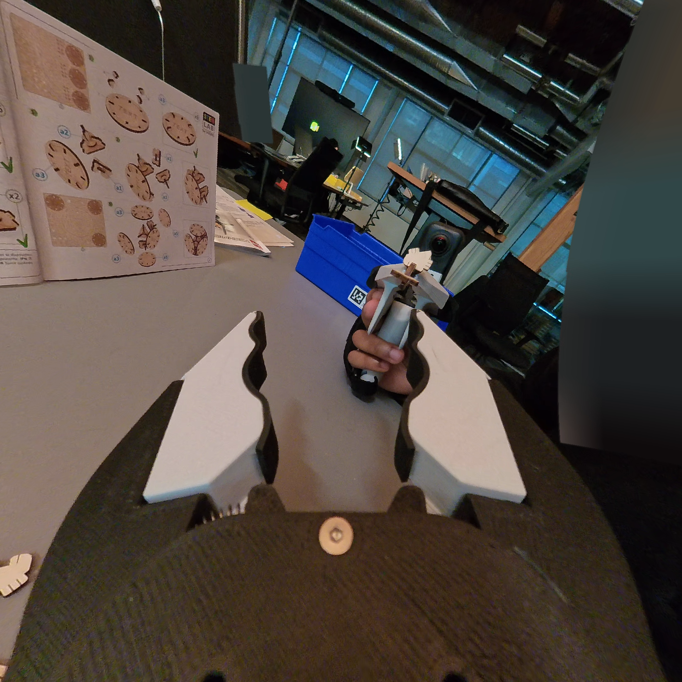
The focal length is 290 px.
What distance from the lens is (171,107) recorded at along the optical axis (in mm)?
270

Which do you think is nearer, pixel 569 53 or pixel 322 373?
pixel 322 373

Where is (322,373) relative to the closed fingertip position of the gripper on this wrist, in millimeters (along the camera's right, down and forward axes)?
(-20, 51, 167)

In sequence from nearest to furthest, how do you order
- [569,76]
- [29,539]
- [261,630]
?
1. [261,630]
2. [29,539]
3. [569,76]

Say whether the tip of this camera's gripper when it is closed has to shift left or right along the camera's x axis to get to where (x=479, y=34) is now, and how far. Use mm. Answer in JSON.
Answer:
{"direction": "right", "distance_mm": 1673}

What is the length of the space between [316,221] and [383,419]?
0.354 meters

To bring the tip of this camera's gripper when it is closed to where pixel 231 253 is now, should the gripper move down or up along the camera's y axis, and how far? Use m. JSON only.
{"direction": "up", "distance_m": 0.120}

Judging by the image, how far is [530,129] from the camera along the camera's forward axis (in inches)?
165.00

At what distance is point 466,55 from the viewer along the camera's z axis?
3690mm

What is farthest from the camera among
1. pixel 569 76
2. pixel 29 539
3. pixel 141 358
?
pixel 569 76

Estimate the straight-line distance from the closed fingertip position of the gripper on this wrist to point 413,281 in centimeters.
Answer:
6.0

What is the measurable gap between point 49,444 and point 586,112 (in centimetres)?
515.5

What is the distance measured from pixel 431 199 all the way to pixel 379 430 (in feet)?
5.231

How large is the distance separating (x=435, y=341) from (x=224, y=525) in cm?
8.8

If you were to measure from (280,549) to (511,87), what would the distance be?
5754mm

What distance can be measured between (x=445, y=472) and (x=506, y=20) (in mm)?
5221

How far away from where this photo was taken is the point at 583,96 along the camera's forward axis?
315.1 cm

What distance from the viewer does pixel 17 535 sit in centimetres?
11.7

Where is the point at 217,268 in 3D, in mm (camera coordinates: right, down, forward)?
(-165, -96, 381)

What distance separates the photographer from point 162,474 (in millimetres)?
64

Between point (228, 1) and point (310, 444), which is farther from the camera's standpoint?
point (228, 1)

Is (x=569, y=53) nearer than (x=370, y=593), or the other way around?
(x=370, y=593)

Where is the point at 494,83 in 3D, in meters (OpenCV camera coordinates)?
(2.150, -3.594, 3.996)

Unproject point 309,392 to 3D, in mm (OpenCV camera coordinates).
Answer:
(-31, 51, 283)

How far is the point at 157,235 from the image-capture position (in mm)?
294

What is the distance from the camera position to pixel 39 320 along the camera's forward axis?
19.4 cm

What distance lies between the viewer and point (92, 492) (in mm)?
60
